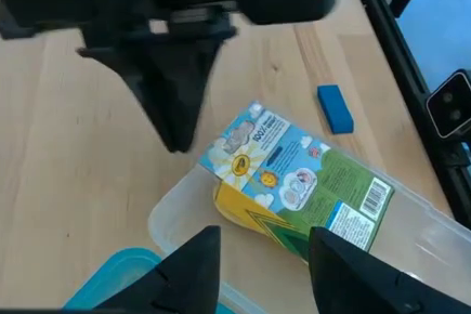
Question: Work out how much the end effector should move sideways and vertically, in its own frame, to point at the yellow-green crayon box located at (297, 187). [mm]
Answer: The gripper should go 30 mm to the right and 23 mm down.

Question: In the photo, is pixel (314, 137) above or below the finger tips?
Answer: Pixel (314, 137) appears above the finger tips in the photo.

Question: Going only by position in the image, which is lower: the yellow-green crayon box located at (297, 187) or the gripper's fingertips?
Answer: The gripper's fingertips are lower in the image.

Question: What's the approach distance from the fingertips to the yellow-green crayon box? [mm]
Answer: 112 mm forward.

